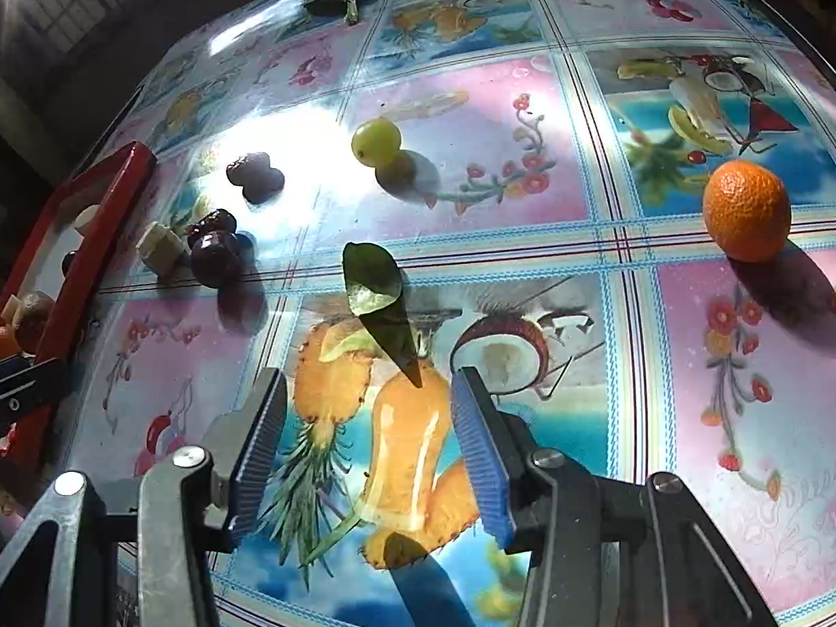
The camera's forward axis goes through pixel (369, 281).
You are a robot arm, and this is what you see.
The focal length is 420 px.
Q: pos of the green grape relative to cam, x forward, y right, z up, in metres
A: 0.197, 0.005, 0.064
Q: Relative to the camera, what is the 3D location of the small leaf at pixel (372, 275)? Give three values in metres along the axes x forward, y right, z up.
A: 0.172, 0.002, -0.001
